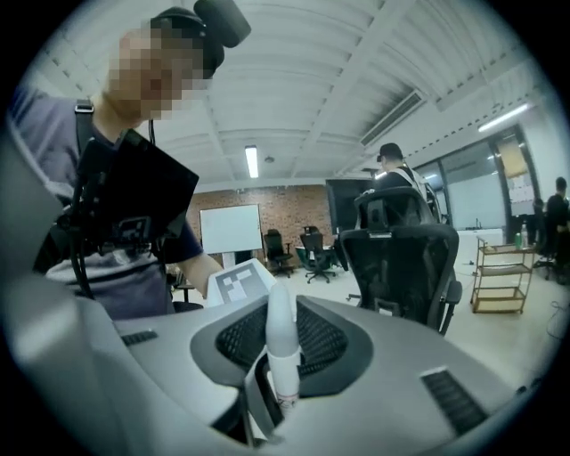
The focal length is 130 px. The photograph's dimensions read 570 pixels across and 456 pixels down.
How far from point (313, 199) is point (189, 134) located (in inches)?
137.82

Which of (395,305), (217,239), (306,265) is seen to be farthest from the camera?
(306,265)

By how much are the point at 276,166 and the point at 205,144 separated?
76.35 inches

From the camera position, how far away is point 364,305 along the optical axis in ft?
2.103

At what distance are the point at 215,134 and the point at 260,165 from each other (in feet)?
5.433

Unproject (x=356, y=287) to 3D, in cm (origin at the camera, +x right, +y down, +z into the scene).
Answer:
(127.2, 106.6, 205.8)

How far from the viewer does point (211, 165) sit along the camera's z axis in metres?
2.897

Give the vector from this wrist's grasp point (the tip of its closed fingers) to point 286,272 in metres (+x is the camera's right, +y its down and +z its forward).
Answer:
(0.081, 1.151, 3.298)

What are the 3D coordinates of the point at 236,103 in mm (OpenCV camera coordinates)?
(-659, -1715, 1445)

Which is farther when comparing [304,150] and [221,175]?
[221,175]

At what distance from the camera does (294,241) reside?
152.91 inches

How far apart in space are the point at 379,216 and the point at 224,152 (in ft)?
9.787

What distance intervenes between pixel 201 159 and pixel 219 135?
2.893 ft

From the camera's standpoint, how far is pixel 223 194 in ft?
12.040

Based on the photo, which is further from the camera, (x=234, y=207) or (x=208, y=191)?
(x=208, y=191)

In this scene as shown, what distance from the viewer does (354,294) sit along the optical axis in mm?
1833

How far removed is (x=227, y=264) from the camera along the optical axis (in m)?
3.050

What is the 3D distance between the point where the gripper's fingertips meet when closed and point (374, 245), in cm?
58.1

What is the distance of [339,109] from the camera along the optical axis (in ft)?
5.463

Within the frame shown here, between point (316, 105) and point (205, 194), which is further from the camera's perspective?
point (205, 194)

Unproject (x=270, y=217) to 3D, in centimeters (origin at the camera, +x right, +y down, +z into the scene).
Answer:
(-37.8, -23.6, 382.4)

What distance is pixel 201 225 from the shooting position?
99.06 inches

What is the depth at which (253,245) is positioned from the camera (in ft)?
8.563

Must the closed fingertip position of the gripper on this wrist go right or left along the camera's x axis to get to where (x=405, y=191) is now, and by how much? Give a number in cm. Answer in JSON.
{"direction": "right", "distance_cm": 43.1}

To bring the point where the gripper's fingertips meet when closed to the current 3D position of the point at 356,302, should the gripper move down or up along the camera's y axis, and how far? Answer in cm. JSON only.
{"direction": "down", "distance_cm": 101.4}

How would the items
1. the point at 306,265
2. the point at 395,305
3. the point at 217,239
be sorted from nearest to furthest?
the point at 395,305, the point at 217,239, the point at 306,265

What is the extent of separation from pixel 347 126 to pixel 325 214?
2.521 metres
